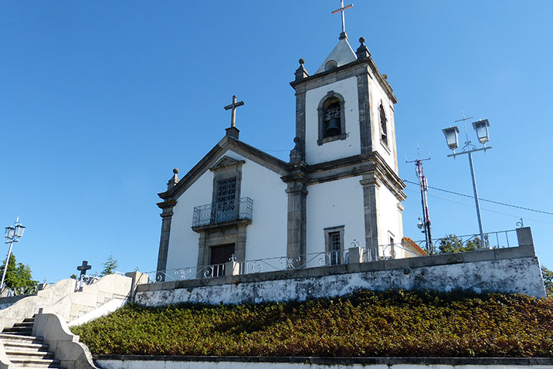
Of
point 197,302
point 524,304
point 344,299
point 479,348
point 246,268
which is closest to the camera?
point 479,348

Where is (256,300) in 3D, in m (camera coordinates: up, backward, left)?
(-3.28, -12.65, 0.58)

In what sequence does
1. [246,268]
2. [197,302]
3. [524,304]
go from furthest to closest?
[246,268] > [197,302] > [524,304]

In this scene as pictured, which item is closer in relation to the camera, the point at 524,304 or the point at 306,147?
the point at 524,304

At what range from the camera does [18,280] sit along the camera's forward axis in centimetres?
3036

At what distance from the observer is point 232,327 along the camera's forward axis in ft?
36.2

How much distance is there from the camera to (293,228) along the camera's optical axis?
16789mm

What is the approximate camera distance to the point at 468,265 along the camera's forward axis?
10.6m

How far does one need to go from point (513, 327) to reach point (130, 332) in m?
8.96

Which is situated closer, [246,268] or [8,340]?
[8,340]

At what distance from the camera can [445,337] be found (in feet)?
25.9

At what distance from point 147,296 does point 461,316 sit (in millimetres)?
9830

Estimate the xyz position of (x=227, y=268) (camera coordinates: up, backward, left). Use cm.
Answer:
(-265, -1415, 155)

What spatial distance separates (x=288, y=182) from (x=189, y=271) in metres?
5.47

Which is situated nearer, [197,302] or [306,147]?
[197,302]

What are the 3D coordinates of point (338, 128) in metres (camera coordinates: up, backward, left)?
(2.31, -18.63, -2.57)

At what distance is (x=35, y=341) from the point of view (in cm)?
1093

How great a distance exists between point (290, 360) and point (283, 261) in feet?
26.4

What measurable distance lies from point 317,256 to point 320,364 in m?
8.05

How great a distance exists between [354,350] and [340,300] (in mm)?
3151

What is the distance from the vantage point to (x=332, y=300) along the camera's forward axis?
11424 mm

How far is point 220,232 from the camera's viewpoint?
18445 millimetres

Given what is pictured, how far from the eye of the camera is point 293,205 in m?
17.2
